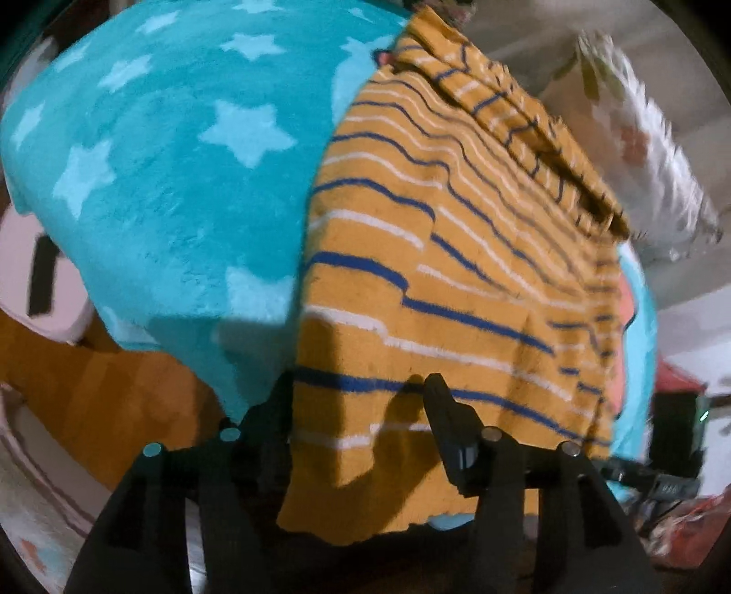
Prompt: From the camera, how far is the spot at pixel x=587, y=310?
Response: About 7.4 in

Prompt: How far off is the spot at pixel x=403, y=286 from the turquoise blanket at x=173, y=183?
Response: About 4.9 in

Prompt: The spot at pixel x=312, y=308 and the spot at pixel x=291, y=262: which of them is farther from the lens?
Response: The spot at pixel x=291, y=262

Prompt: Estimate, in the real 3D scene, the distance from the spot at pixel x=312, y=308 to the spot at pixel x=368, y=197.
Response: About 2.2 in

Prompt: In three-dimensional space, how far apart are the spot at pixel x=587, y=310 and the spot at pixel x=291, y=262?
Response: About 9.4 in

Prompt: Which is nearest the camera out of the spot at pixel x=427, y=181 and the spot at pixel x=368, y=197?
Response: The spot at pixel x=368, y=197

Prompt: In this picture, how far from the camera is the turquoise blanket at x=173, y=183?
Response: About 4.2 in

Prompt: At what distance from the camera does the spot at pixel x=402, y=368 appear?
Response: About 4.7 in

